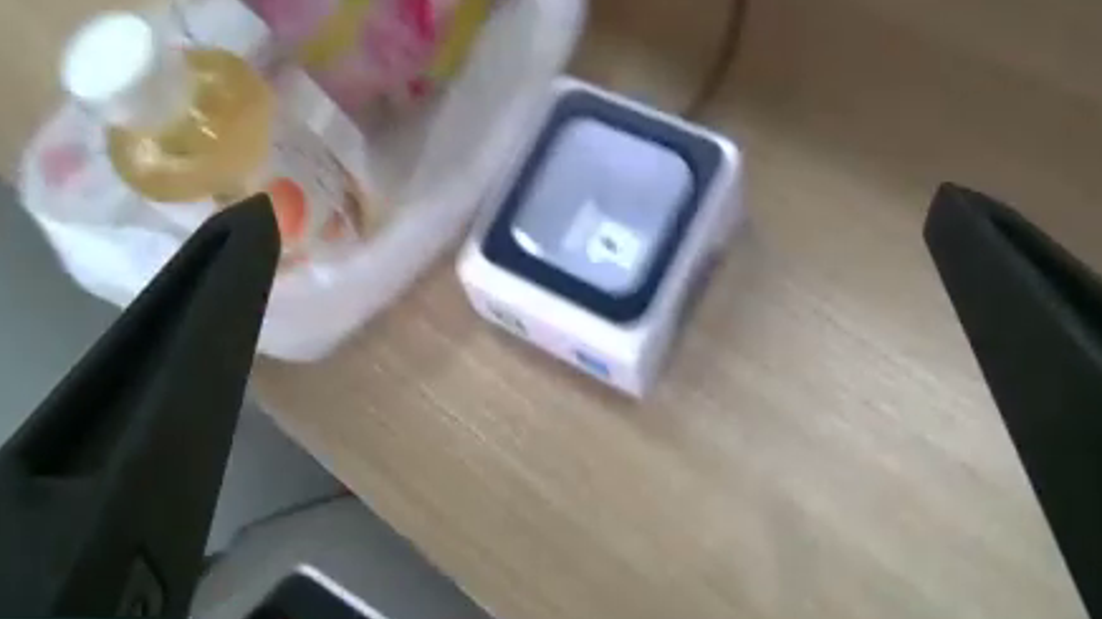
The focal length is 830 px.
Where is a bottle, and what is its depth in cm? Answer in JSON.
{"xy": [178, 99], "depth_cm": 31.0}
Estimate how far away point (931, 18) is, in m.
0.453
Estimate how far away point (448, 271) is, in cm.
44.0
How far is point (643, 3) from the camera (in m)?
0.485
